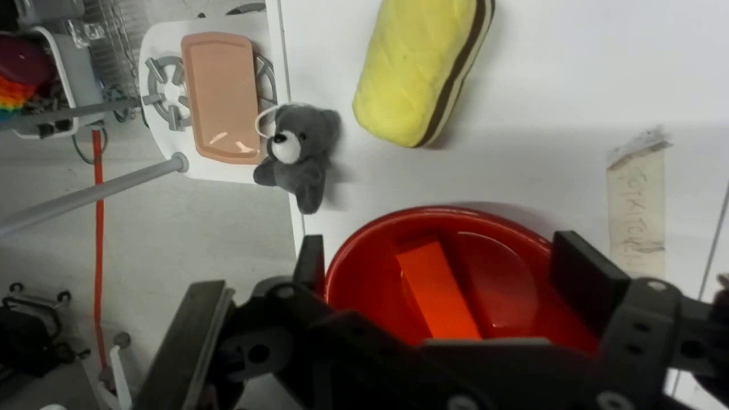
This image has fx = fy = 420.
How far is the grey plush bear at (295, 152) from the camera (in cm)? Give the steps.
Real size ≈ 5.4 cm
Opposite edges: (287, 190), (307, 106)
Apparent size = √((307 − 287)² + (190 − 106)²) = 86 px
Depth = focal length × real size / apparent size = 420 × 5.4 / 86 = 26.4 cm
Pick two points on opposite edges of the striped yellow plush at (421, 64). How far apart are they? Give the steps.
Real size ≈ 4.8 cm
Opposite edges: (368, 49), (464, 77)
Apparent size = √((464 − 368)² + (77 − 49)²) = 100 px
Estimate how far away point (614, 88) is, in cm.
20.5
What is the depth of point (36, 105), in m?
1.207
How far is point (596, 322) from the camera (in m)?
0.133
